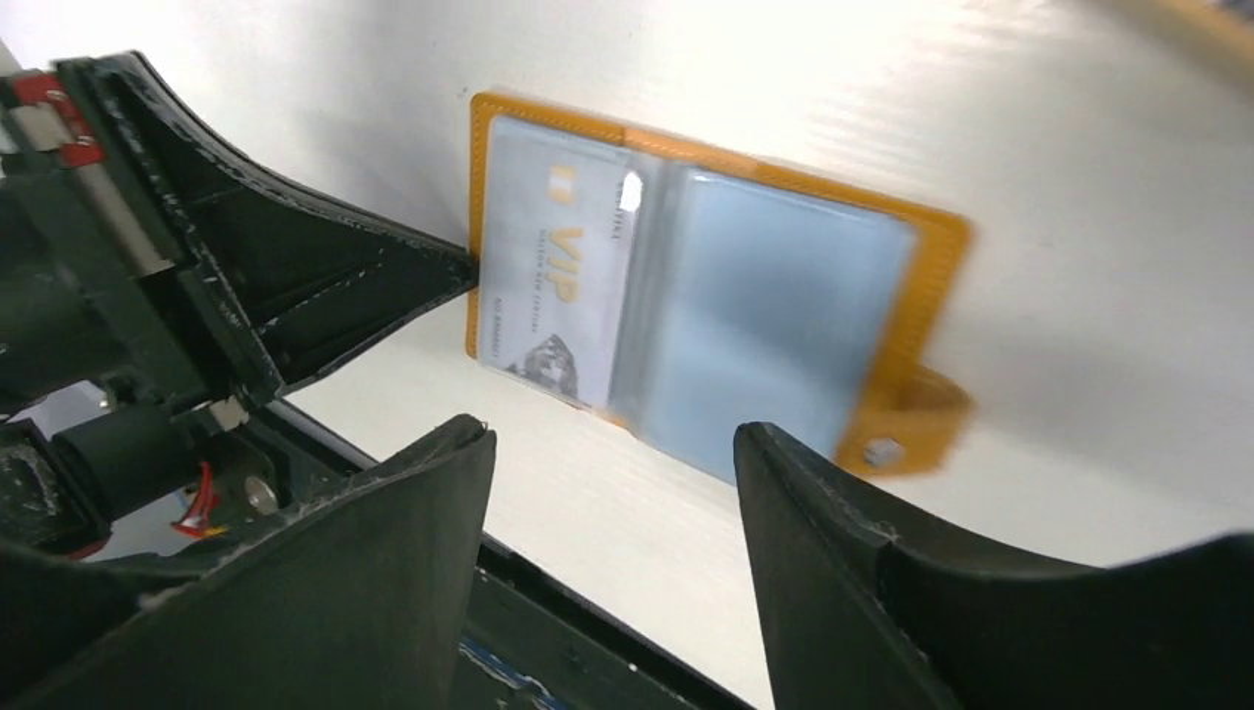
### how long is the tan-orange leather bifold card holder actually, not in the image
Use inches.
~6.5in

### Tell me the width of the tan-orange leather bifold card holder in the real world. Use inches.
~4.0in

